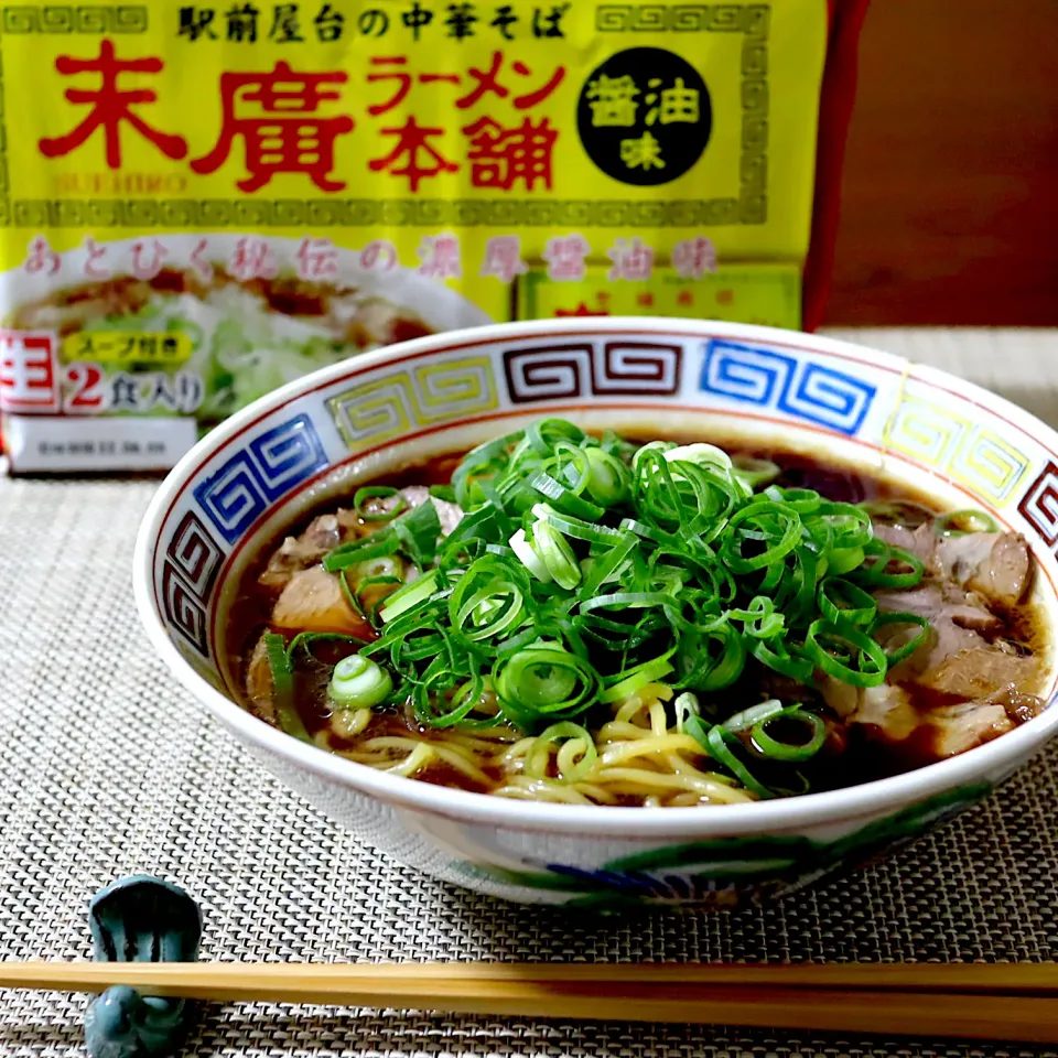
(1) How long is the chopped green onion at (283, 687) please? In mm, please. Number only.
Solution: 22
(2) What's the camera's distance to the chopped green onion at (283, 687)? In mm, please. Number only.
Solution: 352
